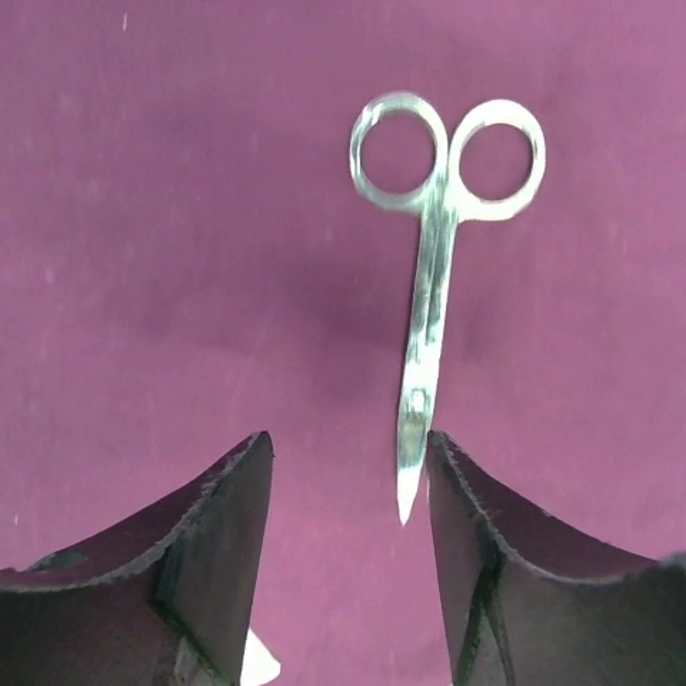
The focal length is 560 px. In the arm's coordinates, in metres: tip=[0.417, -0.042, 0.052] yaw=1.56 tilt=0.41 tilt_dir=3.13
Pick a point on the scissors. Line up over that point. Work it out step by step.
Scissors: pixel (443, 200)
Going straight down, the gripper lands at: (354, 378)
Error right in the picture ≈ 0.025 m
Error up in the picture ≈ 0.056 m
Picture right, in the arm's axes = (cos(yaw), sin(yaw)) = (cos(1.56), sin(1.56)) = (0.011, 1.000)
Picture up, in the arm's axes = (-sin(yaw), cos(yaw)) = (-1.000, 0.011)
Move = error right × picture right + error up × picture up = 0.025 × (0.011, 1.000) + 0.056 × (-1.000, 0.011) = (-0.056, 0.026) m
New position = tip + move = (0.417, -0.042) + (-0.056, 0.026) = (0.361, -0.016) m
Length of the move = √((-0.056)² + 0.026²) = 0.062 m
Lined up to begin with (within 0.02 m)? 0.062 ≥ 0.02, so no
